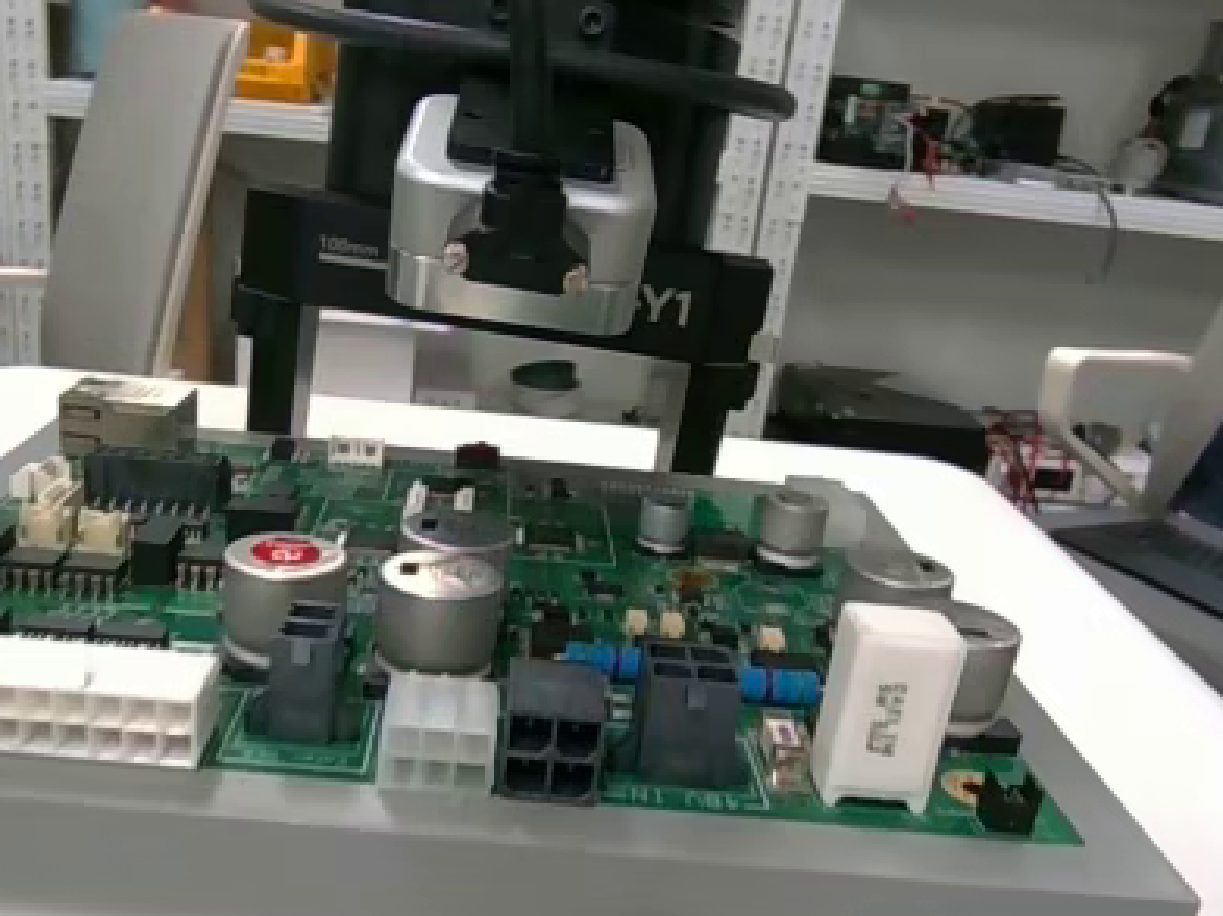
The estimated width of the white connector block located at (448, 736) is 14 mm.
